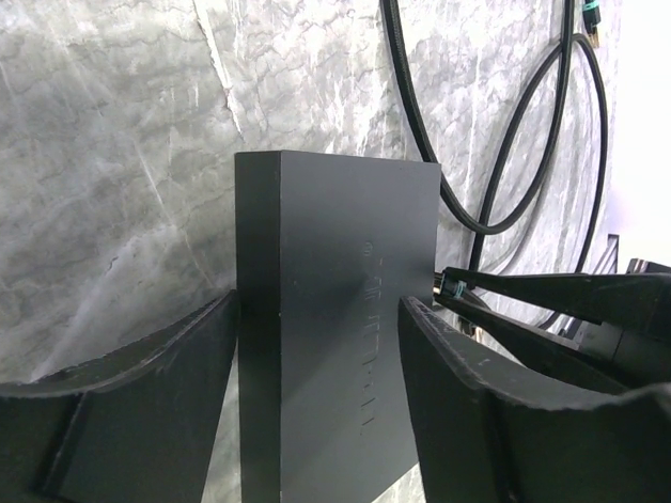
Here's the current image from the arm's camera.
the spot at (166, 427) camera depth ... 8.8cm.
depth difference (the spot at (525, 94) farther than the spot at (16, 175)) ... 21.5cm.
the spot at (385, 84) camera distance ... 20.0cm.
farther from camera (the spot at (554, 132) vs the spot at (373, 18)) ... The spot at (554, 132).
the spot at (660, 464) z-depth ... 3.5cm.
